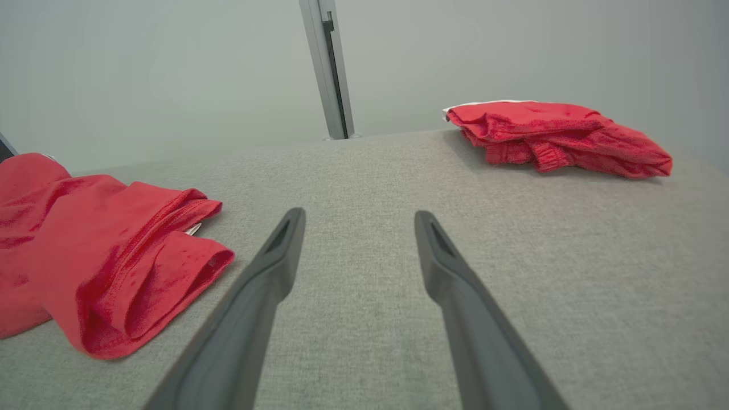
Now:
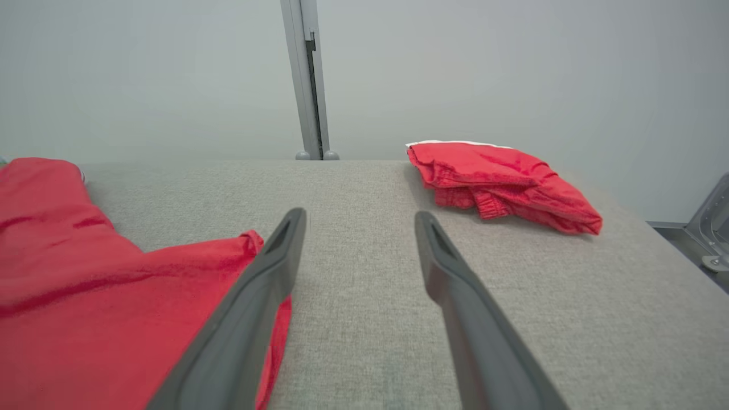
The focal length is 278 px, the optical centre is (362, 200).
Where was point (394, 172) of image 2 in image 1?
[434, 139]
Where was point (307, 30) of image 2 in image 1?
[324, 10]
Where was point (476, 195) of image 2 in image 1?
[533, 146]
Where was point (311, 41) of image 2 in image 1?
[328, 21]
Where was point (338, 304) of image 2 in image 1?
[407, 263]
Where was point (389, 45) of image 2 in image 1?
[409, 14]
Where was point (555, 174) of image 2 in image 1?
[611, 121]
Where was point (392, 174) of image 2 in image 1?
[432, 141]
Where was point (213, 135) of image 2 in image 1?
[239, 129]
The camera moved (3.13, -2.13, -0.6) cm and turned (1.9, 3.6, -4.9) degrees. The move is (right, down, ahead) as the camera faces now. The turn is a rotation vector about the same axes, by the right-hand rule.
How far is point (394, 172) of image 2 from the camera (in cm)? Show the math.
In image 1: (434, 139)
Lens distortion: small
Corrected for the turn = (434, 139) rotated by (-1.9, -3.6, 4.9) degrees = (420, 155)
Disparity in x = 420 - 394 = 26 px
Pixels from centre = 420 - 362 = 58 px
Depth = (focal length · move right - pixels from centre · move ahead) / disparity = (278 · 3.13 - 58 · (-0.6)) / 26 = (870.14 - (-34.8)) / 26 = 904.94 / 26 = 34.8 cm
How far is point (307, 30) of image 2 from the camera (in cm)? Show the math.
In image 1: (324, 10)
Lens distortion: small
Corrected for the turn = (324, 10) rotated by (-1.9, -3.6, 4.9) degrees = (323, 18)
Disparity in x = 323 - 307 = 16 px
Pixels from centre = 323 - 362 = -39 px
Depth = (focal length · move right - pixels from centre · move ahead) / disparity = (278 · 3.13 - (-39) · (-0.6)) / 16 = (870.14 - 23.4) / 16 = 846.74 / 16 = 52.9 cm
